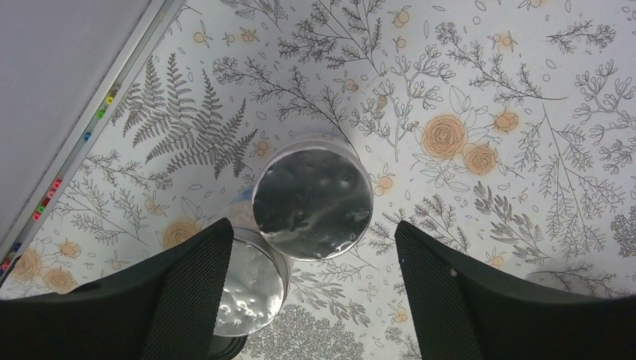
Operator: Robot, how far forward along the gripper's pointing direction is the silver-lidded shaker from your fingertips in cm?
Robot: 0.6 centimetres
